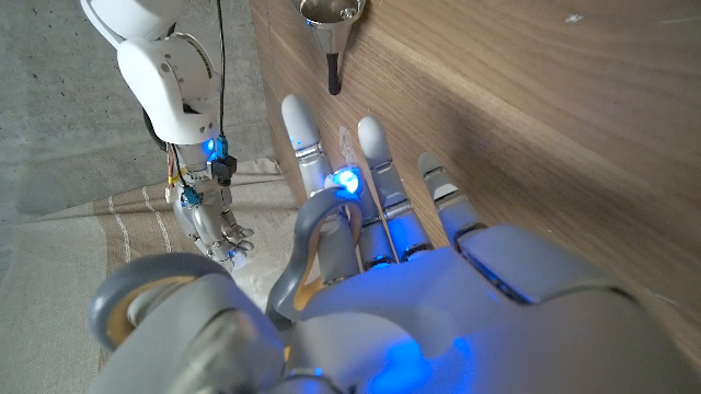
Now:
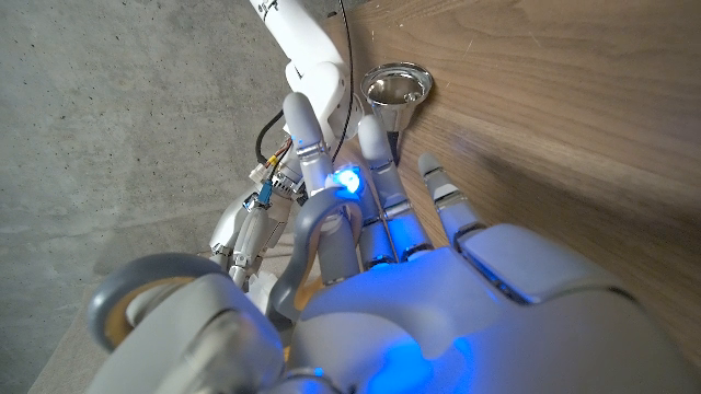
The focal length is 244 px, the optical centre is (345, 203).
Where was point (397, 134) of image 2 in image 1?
[336, 55]
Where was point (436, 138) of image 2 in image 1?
[371, 63]
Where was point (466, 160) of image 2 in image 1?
[394, 87]
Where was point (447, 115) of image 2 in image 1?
[380, 38]
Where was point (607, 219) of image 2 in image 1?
[482, 143]
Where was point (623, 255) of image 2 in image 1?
[489, 172]
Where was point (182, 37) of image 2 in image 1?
out of view
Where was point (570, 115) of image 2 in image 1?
[469, 48]
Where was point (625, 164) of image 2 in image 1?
[498, 97]
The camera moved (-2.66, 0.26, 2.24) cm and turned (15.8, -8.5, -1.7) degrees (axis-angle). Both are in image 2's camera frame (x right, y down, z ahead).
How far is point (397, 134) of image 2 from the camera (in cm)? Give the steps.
In image 1: (336, 55)
Lens distortion: small, but non-square pixels can throw off triangulation
Depth: about 31.4 cm
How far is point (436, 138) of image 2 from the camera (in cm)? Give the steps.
In image 1: (371, 63)
Lens distortion: small, but non-square pixels can throw off triangulation
Depth: about 27.2 cm
